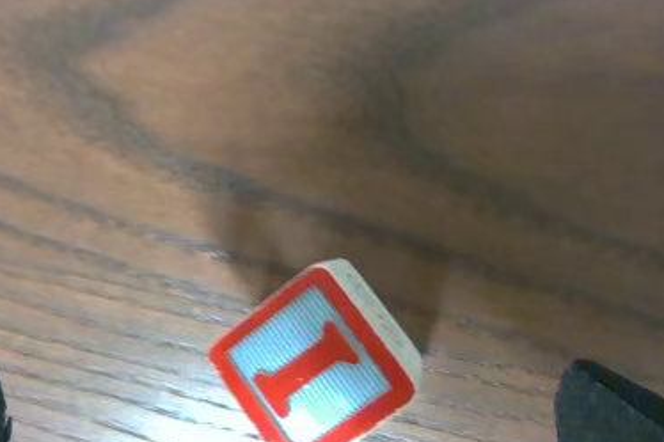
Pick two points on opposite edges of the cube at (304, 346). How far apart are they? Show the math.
Actual size ≈ 2.9 cm
Opposite edges: (269, 299), (368, 431)
Size in pixels = √((368 - 269)² + (431 - 299)²) = 165 px
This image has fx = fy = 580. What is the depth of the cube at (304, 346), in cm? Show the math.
Distance from the camera = focal length × actual size / size in pixels = 580 × 2.9 / 165 = 10.2 cm
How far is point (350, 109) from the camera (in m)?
0.138
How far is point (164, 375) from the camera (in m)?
0.147
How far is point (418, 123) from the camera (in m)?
0.134
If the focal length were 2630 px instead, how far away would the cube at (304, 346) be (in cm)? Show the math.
Distance from the camera = focal length × actual size / size in pixels = 2630 × 2.9 / 165 = 46.2 cm
